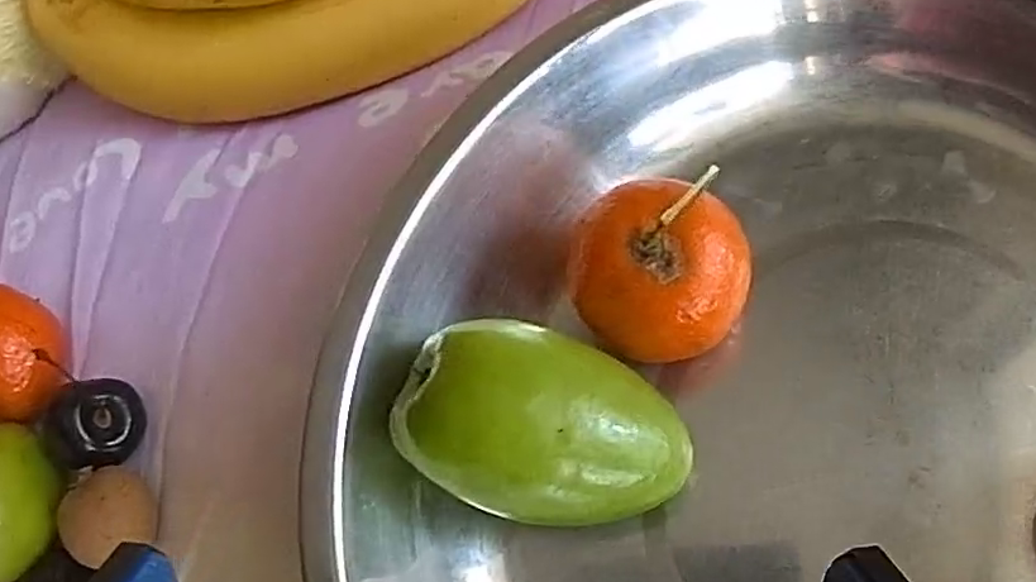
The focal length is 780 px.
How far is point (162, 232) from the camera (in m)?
0.207
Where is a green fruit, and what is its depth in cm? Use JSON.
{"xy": [530, 425], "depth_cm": 13.1}
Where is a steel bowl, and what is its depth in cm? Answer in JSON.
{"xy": [1022, 243], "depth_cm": 15.0}
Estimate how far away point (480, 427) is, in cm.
13.2
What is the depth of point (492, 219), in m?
0.163
